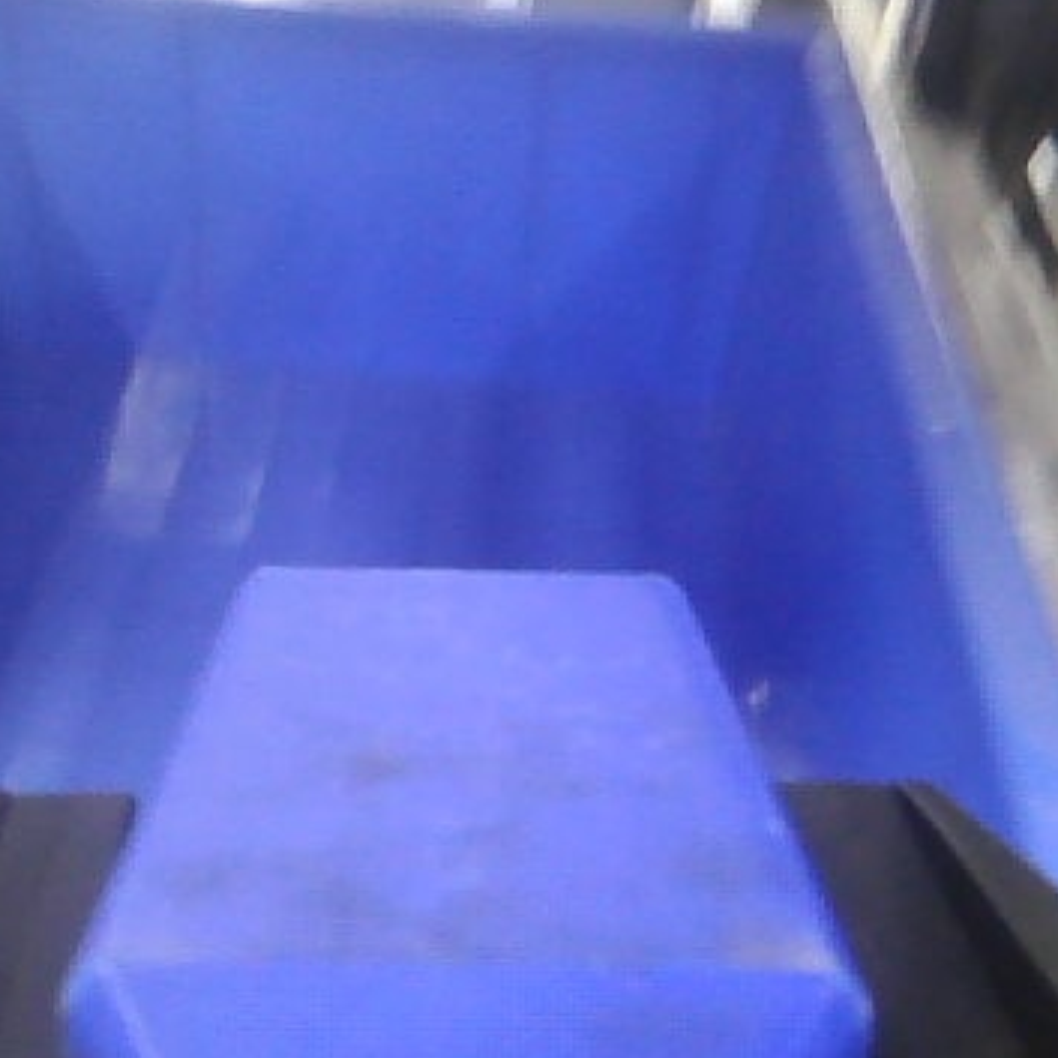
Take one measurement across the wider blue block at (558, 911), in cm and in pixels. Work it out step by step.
True size ≈ 3.9 cm
Edge pixels: (103, 911), (825, 911)
Apparent size = 825 − 103 = 722 px
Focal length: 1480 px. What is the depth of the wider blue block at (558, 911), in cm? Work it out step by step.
Distance = focal length × true size ÷ apparent size = 1480 × 3.9 ÷ 722 = 8.0 cm
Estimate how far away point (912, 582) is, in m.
0.36
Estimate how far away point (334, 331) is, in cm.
63.4
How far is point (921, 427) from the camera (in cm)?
37.0
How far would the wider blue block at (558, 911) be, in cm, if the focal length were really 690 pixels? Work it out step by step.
Distance = focal length × true size ÷ apparent size = 690 × 3.9 ÷ 722 = 3.7 cm
